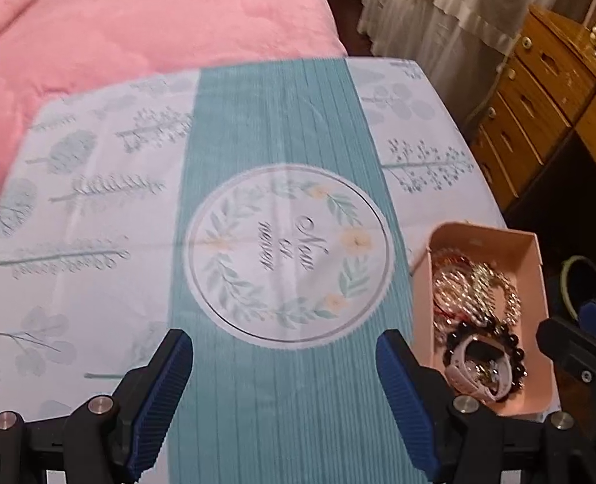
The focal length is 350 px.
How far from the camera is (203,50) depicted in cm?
73.8

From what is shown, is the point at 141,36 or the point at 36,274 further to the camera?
the point at 141,36

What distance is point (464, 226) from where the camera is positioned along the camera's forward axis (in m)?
0.31

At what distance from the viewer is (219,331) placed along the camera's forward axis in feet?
0.98

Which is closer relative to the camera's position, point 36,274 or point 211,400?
point 211,400

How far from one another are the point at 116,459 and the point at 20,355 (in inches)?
12.94

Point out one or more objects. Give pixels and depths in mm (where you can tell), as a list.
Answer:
- cloth-covered table (283,233): 351 mm
- white watch (473,371)
- black bead bracelet (495,337)
- pink tray (538,279): 287 mm
- pink bed (134,32): 815 mm

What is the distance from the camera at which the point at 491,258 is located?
33.4 cm

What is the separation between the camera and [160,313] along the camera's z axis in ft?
1.00

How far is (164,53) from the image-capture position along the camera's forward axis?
29.15 inches

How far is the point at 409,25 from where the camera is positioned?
4.087 feet

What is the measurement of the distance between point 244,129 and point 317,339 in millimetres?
271

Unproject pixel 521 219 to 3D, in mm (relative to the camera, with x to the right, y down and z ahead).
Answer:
(751, -73, 1013)

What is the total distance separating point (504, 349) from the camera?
271 millimetres

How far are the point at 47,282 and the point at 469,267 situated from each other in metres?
0.44

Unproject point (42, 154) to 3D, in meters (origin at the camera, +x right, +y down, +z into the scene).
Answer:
(-0.373, -0.128, 0.406)

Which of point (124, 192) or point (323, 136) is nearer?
point (124, 192)

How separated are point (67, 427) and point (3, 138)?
90.9cm
